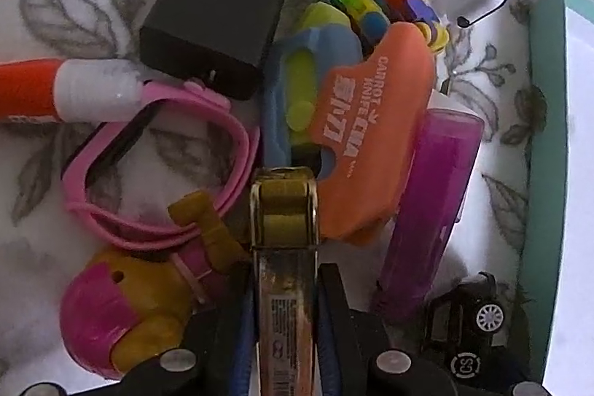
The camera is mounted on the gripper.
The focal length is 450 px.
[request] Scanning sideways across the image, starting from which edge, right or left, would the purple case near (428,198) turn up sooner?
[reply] Right
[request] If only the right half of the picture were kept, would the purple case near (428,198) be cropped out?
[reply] No
